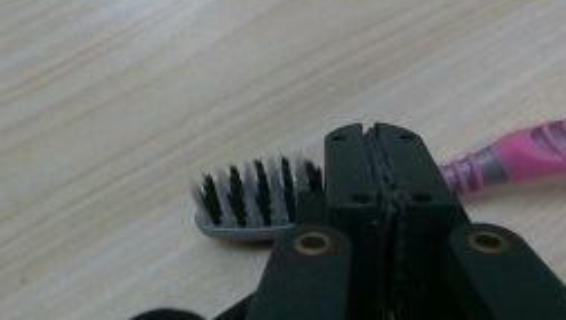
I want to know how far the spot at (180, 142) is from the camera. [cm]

about 14.2cm

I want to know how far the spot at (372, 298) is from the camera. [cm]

about 8.0cm

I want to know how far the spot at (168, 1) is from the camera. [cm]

about 16.6cm

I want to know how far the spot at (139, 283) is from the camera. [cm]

about 12.8cm

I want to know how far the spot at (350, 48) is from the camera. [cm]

about 14.5cm

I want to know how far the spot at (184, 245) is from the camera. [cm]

about 13.0cm

